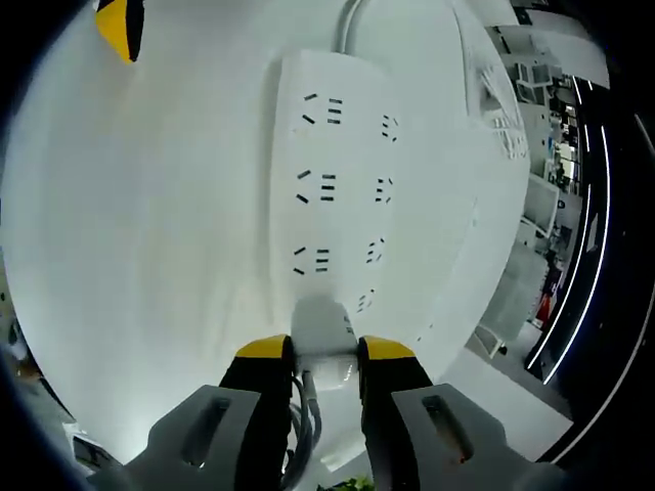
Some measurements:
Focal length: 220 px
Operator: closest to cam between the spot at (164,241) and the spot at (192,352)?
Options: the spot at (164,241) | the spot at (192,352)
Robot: the spot at (164,241)
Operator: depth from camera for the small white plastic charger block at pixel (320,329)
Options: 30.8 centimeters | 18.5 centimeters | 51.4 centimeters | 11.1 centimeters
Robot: 11.1 centimeters
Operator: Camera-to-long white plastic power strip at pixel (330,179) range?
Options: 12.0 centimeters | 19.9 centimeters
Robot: 12.0 centimeters
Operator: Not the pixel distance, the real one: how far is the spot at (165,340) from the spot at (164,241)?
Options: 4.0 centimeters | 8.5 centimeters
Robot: 8.5 centimeters
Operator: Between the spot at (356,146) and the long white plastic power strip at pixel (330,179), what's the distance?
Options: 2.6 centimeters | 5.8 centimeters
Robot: 2.6 centimeters
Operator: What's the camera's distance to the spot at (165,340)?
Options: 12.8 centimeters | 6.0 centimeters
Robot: 12.8 centimeters
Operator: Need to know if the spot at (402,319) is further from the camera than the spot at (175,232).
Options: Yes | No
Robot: Yes
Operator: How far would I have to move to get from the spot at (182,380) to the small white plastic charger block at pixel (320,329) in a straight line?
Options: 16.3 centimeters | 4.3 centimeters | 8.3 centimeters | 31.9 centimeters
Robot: 16.3 centimeters
